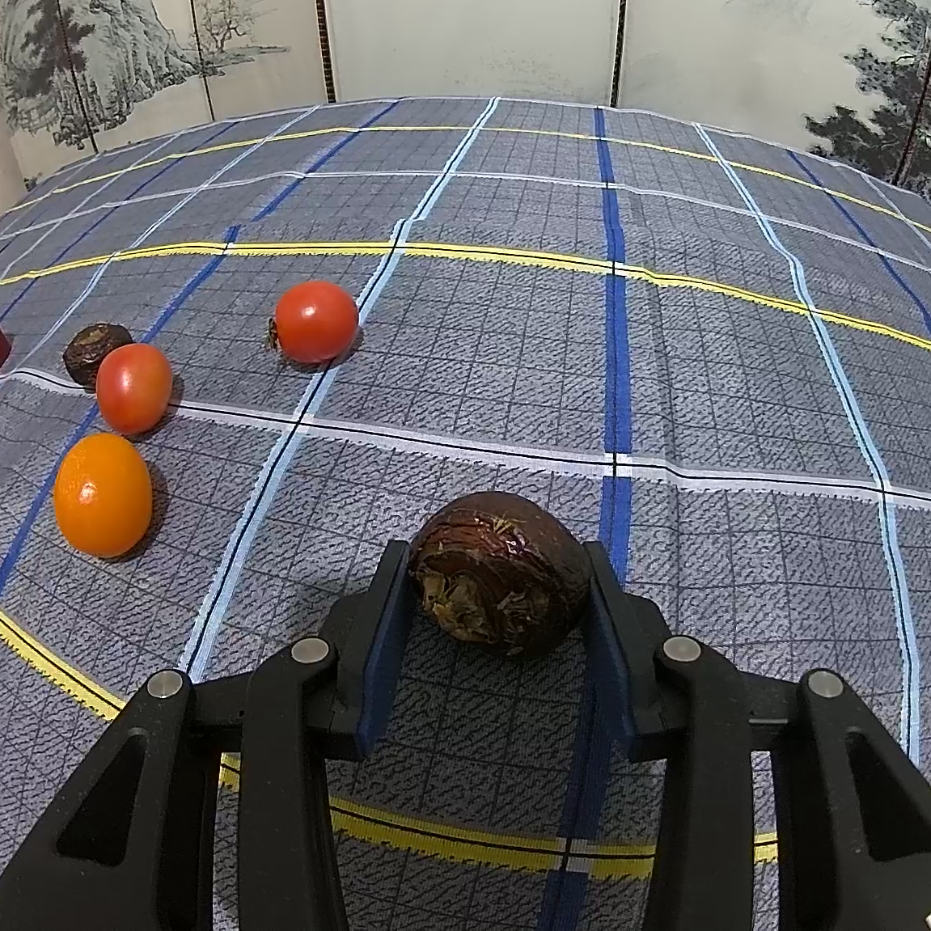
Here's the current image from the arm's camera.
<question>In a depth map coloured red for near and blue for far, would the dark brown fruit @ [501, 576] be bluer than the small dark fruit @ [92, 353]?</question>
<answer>no</answer>
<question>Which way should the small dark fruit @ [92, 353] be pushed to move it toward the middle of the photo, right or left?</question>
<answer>right</answer>
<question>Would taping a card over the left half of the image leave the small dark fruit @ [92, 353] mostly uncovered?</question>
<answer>no</answer>
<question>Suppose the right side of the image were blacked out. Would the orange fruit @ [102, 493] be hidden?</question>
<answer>no</answer>
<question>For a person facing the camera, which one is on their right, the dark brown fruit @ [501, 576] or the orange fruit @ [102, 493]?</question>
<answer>the orange fruit</answer>
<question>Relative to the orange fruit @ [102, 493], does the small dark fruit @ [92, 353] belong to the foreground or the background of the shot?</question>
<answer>the background</answer>
